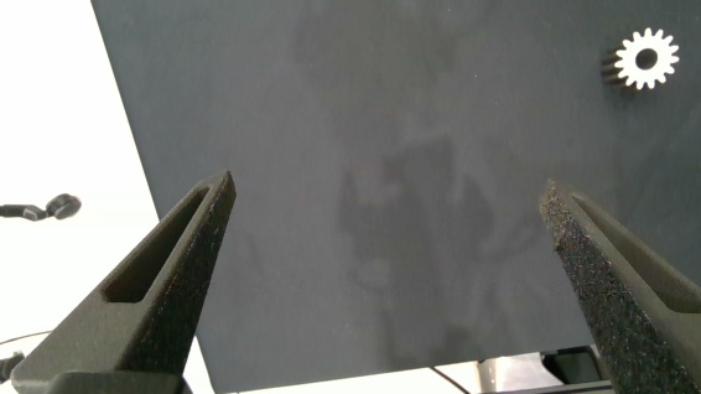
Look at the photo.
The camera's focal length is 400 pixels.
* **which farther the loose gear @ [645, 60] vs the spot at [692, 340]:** loose gear @ [645, 60]
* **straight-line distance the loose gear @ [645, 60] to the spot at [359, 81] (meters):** 0.22
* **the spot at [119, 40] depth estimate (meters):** 0.38
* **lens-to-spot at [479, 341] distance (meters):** 0.37
